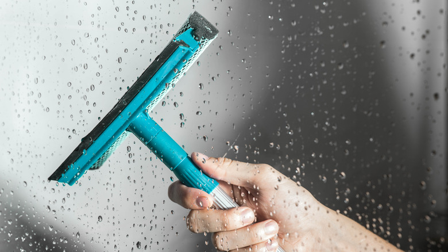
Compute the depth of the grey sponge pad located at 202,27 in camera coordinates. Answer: About 50.7 cm.
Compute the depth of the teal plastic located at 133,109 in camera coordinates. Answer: About 52.8 cm.
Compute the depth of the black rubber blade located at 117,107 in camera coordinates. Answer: About 53.3 cm.
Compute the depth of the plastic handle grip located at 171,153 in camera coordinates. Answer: About 52.6 cm.
